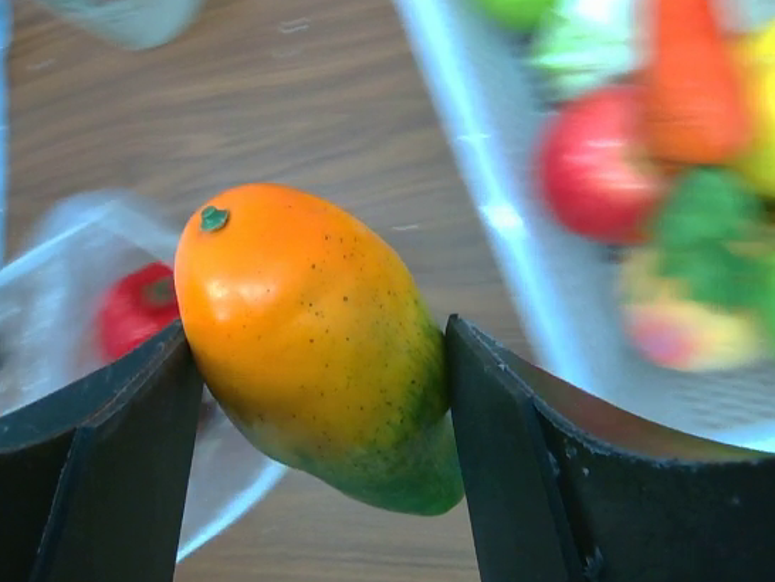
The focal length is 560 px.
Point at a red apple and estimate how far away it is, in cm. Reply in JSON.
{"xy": [602, 188], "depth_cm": 25.1}
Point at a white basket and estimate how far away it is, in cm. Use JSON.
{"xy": [483, 94], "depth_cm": 28.3}
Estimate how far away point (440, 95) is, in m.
0.385
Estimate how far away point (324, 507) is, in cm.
40.7
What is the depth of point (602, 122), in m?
0.250
